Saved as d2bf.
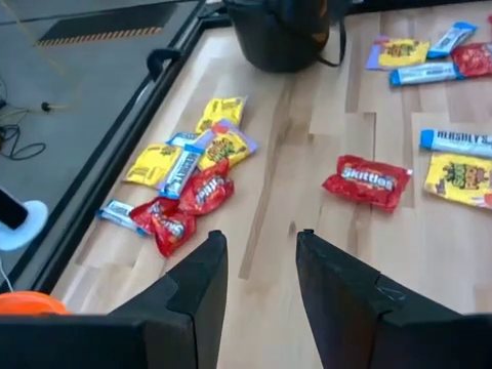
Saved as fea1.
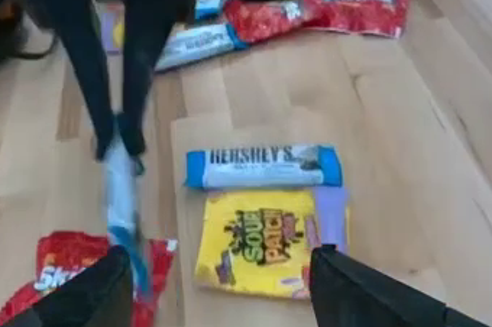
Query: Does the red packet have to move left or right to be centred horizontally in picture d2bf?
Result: Left.
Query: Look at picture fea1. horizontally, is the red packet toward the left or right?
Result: Right.
